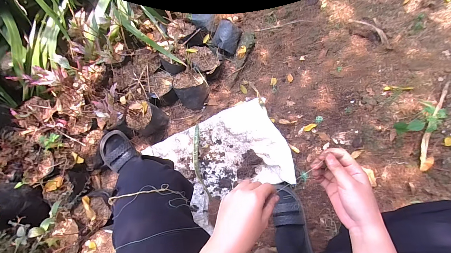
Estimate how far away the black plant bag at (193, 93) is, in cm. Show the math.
Endpoints: (190, 72), (190, 109)
Actual size ≈ 14.1 cm
Size in pixels = 109 − 72 = 37 px
Focal length ≈ 220 px
Depth = focal length × actual size / size in pixels = 220 × 14.1 / 37 = 83.8 cm
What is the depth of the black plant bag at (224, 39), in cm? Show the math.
Endpoints: (233, 23), (221, 50)
Actual size ≈ 11.0 cm
Size in pixels = √((233 − 221)² + (50 − 23)²) = 30 px
Depth = focal length × actual size / size in pixels = 220 × 11.0 / 30 = 80.7 cm
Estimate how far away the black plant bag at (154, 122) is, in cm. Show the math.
Endpoints: (125, 119), (169, 119)
Actual size ≈ 15.7 cm
Size in pixels = 169 − 125 = 44 px
Depth = focal length × actual size / size in pixels = 220 × 15.7 / 44 = 78.5 cm
